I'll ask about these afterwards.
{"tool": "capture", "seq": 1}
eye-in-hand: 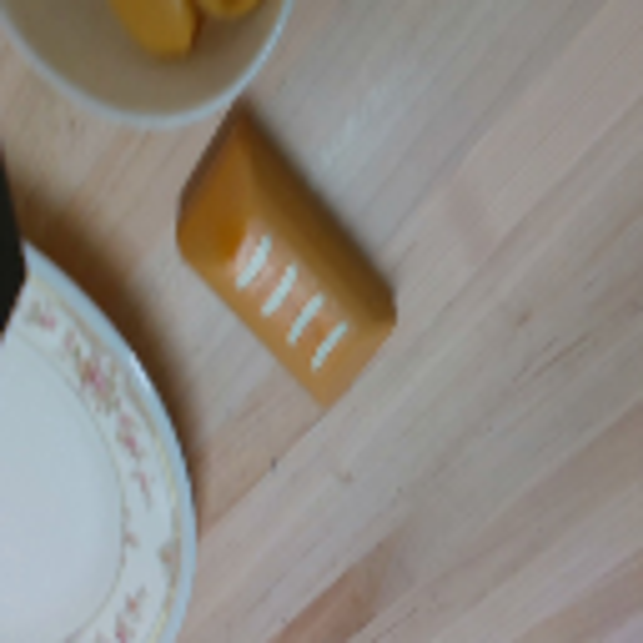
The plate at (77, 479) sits 33.4 cm from the camera.
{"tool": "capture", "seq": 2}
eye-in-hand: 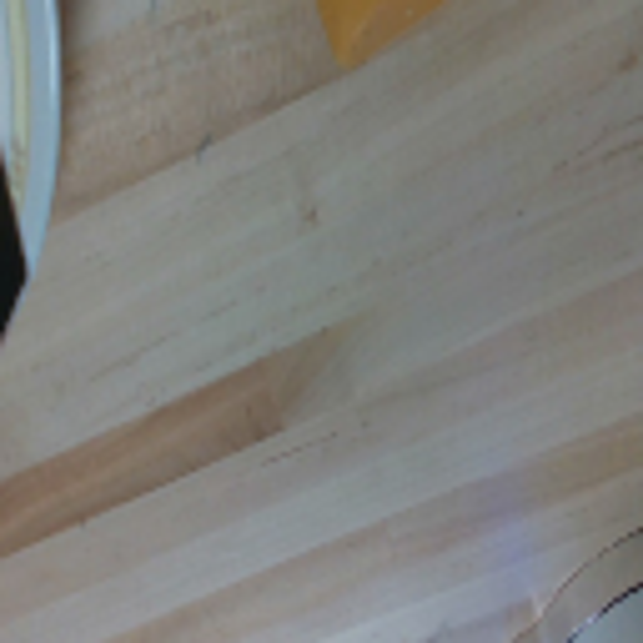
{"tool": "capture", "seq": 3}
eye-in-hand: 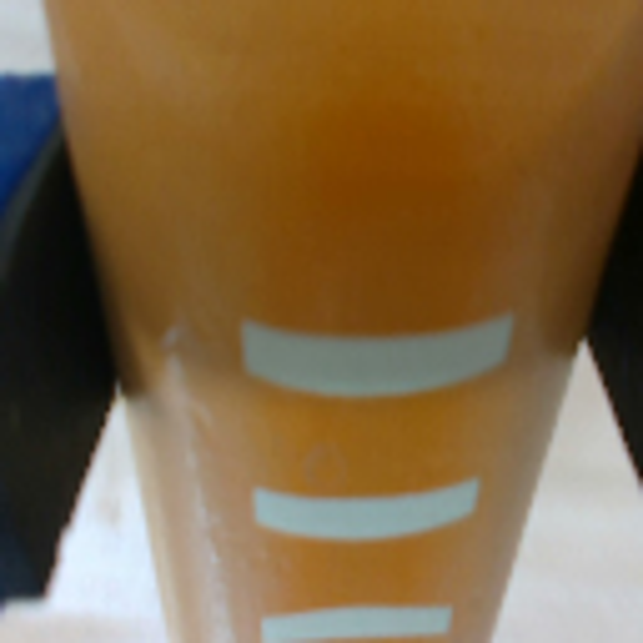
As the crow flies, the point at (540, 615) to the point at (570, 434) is 6.4 cm.
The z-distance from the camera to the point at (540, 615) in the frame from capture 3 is 19.6 cm.
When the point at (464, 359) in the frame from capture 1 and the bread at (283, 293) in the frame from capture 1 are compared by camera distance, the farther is the point at (464, 359) in the frame from capture 1.
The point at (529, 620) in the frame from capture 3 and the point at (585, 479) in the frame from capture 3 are 5.4 cm apart.
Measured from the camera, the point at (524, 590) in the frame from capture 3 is 19.0 cm away.
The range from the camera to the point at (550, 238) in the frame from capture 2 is 22.6 cm.
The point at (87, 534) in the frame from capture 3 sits 16.3 cm from the camera.
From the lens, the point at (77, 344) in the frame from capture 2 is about 22.5 cm away.
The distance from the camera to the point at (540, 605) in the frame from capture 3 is 19.4 cm.
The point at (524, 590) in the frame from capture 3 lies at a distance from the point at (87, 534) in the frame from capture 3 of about 12.7 cm.
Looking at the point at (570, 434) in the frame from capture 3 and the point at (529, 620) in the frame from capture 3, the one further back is the point at (529, 620) in the frame from capture 3.
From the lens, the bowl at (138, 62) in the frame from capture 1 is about 23.4 cm away.
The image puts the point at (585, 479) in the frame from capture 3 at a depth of 16.2 cm.
